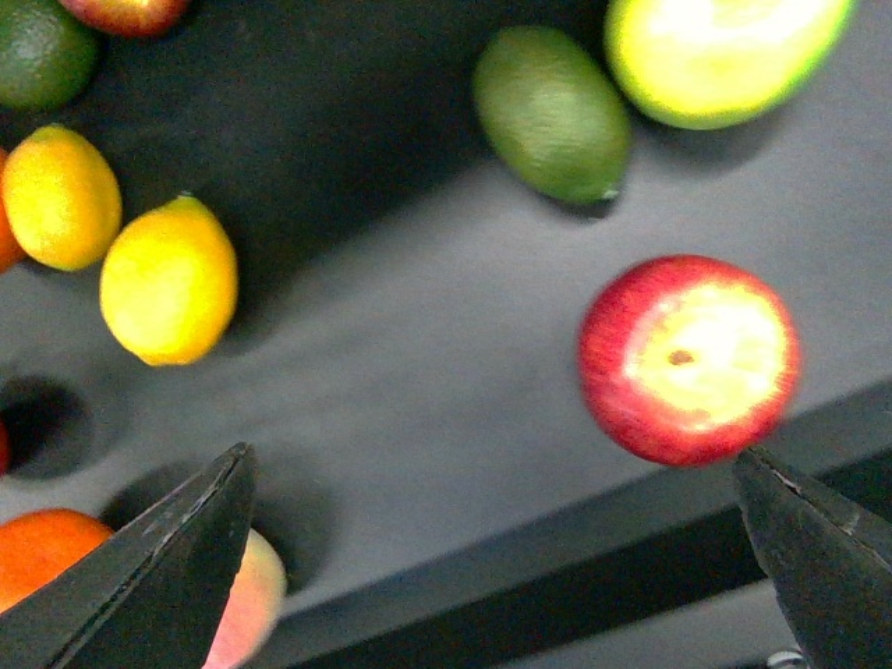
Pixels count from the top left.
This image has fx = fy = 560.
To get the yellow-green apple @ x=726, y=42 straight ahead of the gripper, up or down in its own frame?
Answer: up
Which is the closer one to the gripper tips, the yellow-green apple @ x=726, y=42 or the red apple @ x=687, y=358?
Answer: the red apple
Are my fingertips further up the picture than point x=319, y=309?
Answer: no
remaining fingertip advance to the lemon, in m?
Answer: 0.18m
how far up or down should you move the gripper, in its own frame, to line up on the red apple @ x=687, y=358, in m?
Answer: 0.03m down
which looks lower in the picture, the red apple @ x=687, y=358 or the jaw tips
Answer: the jaw tips
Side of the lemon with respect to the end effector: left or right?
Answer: left
